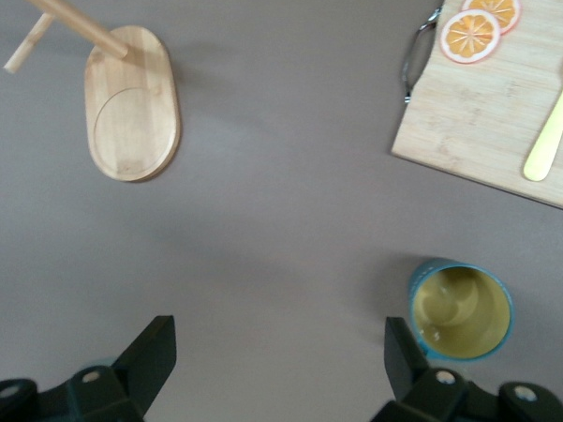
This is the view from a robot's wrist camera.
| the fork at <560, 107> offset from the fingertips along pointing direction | 8.5 inches |
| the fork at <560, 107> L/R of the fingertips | right |
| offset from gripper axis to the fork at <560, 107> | right: 10.7 inches / up: 5.5 inches |
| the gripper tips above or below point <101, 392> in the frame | above |
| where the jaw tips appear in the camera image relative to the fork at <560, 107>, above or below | below |
